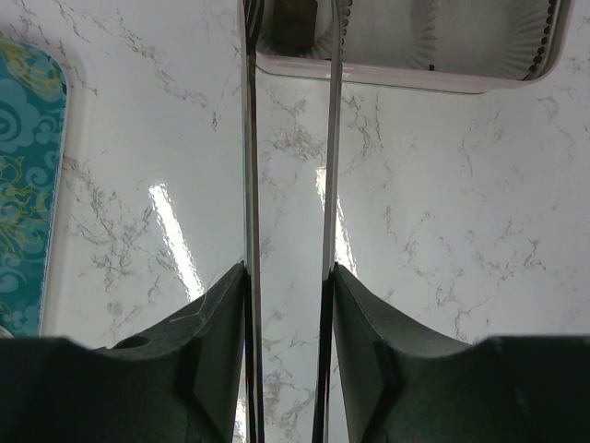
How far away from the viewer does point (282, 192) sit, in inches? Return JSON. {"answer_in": 10.8}
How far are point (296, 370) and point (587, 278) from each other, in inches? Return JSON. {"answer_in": 10.2}
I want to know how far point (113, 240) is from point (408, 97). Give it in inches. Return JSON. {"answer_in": 9.7}
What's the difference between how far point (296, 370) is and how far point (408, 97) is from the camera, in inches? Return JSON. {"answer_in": 2.3}
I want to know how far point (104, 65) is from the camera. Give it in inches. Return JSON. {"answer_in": 9.7}
